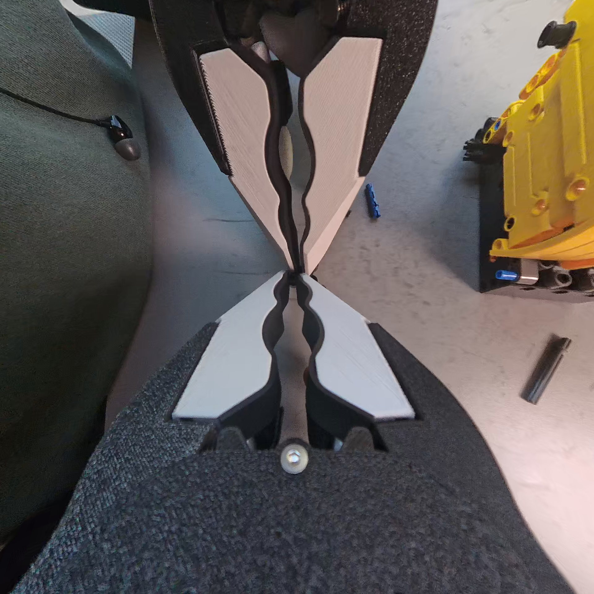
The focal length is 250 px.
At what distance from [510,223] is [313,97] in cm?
11.4

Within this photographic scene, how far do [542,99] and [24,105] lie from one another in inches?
9.14

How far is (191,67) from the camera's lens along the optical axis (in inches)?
3.59

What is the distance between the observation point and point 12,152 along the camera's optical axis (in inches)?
4.06

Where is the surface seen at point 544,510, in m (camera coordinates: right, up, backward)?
(0.134, -0.115, -0.134)

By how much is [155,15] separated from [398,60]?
82 millimetres

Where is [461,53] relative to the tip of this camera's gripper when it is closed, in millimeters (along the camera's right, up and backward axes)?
(121, 165, -31)

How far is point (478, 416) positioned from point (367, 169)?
0.149 metres

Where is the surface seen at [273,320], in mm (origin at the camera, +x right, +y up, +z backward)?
(-9, -9, -101)

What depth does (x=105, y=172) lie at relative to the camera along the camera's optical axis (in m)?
0.136

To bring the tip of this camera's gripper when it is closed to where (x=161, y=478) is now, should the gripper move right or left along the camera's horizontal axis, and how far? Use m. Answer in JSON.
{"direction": "left", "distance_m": 0.026}

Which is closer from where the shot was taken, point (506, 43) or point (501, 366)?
point (501, 366)

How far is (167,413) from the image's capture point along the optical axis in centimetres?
6.4

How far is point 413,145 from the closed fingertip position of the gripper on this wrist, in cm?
12.5

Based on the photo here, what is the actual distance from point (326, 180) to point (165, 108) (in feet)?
0.557

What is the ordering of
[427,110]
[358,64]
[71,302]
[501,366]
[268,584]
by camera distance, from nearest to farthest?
[268,584] → [358,64] → [71,302] → [501,366] → [427,110]

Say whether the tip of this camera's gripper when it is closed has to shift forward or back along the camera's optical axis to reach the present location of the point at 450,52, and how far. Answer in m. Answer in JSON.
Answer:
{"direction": "forward", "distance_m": 0.032}

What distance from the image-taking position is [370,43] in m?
0.078

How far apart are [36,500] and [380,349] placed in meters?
0.213

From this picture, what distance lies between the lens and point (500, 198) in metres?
0.144

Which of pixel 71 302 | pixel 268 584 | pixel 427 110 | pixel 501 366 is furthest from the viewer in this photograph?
pixel 427 110

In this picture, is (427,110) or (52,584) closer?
(52,584)

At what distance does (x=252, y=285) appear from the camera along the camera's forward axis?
165 mm

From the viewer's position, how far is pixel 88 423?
0.496ft

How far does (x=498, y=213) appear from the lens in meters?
0.144

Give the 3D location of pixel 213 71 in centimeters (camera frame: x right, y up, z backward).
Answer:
(-3.0, 8.2, -9.0)
